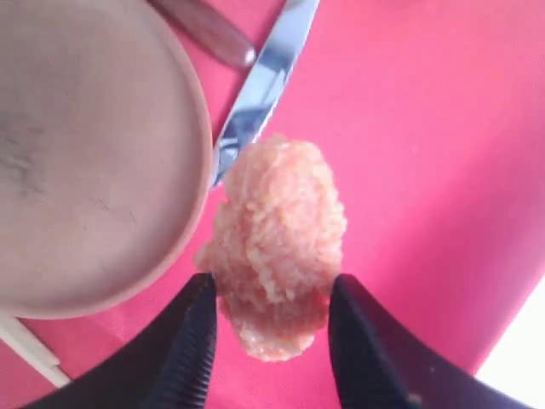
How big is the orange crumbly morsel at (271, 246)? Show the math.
Actual size ≈ 5.9 cm
Endpoints: (245, 348), (300, 141)
Size in the image = √((300 - 245)² + (348 - 141)²) = 214 px
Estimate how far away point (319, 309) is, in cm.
11.2
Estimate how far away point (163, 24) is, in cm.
16.6
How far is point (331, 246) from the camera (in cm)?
10.8
